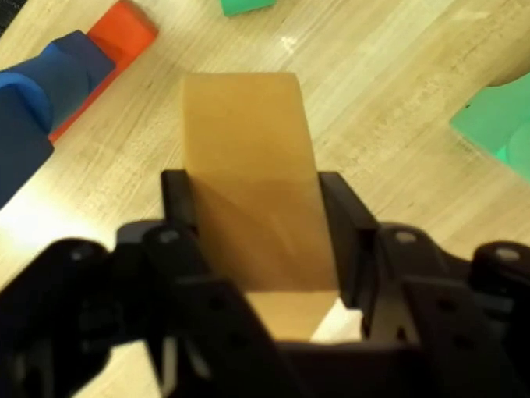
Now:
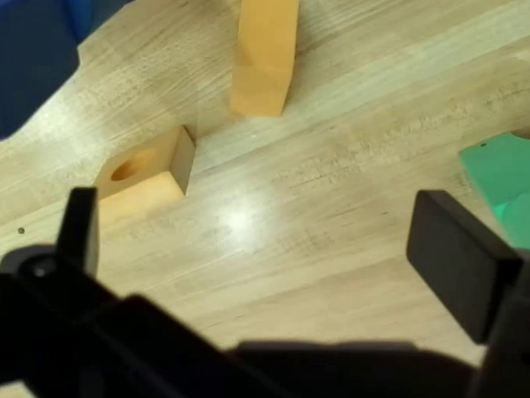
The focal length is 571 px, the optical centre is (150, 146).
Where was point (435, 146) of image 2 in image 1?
[425, 124]
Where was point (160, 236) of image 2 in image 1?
hidden
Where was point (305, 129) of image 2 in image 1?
hidden
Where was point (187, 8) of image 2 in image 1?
[153, 87]
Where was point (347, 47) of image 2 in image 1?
[304, 68]
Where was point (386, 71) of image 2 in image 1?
[349, 74]
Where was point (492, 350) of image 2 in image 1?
on the gripper
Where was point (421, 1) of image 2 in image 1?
[350, 4]
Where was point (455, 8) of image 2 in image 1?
out of view
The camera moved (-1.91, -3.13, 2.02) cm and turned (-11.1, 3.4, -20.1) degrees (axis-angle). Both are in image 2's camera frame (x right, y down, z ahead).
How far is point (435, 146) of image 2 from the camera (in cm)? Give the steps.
Same point in image 1: (425, 124)
Lens distortion: small
With the camera's turn undone = (425, 124) rotated by (11.1, -3.4, 20.1) degrees = (397, 105)
Shift in y = 105 - 146 = -41 px
Pixels from centre = 105 - 146 = -41 px
Depth = (focal length * move down - pixels from centre * move ahead) / shift = (571 * (-3.13) - (-41) * 2.02) / (-41) = (-1787.23 - (-82.82)) / (-41) = -1704.41 / (-41) = 41.6 cm
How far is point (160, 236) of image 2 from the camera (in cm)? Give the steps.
Same point in image 1: hidden, so can't triangulate
Estimated depth ≈ 50.0 cm
